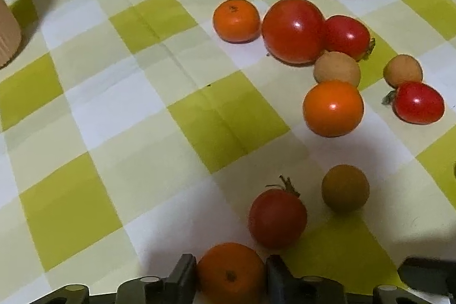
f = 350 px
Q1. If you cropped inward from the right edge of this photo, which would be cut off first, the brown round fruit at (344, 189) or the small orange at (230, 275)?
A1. The brown round fruit.

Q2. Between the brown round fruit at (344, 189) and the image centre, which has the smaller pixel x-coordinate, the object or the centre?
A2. The centre.

